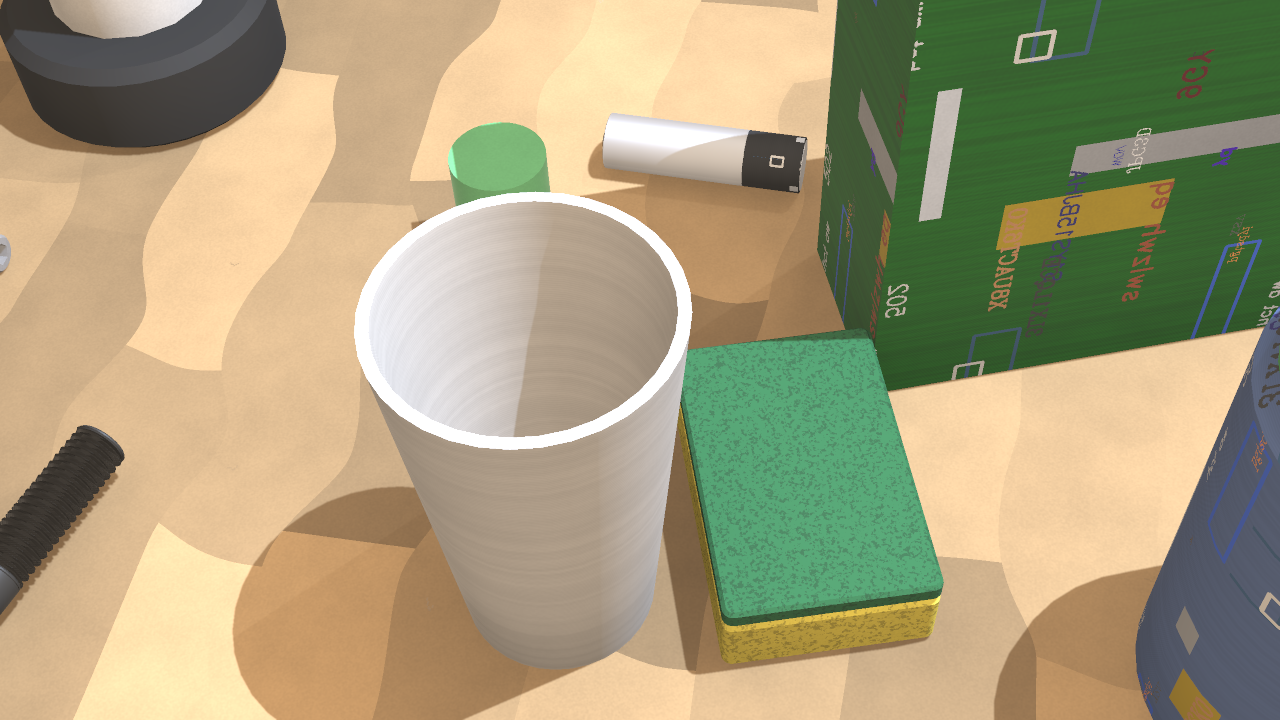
Q1. The cup at pixel (527, 362) and the battery at pixel (705, 152): which is further from the camera?
1) the cup 2) the battery
A1. 2) the battery

Q2. Which lies at the greater depth: the spot at (38, 154) or the sponge at pixel (804, 498)?
1) the sponge at pixel (804, 498) 2) the spot at (38, 154)
A2. 2) the spot at (38, 154)

Q3. From where this photo was taken, how far away is the spot at (183, 411)?
1) 210.9 centimeters 2) 77.4 centimeters 3) 127.8 centimeters 4) 46.9 centimeters
A3. 4) 46.9 centimeters

Q4. Give me the depth of the spot at (1150, 454).
1) 31.6 centimeters 2) 44.8 centimeters
A4. 2) 44.8 centimeters

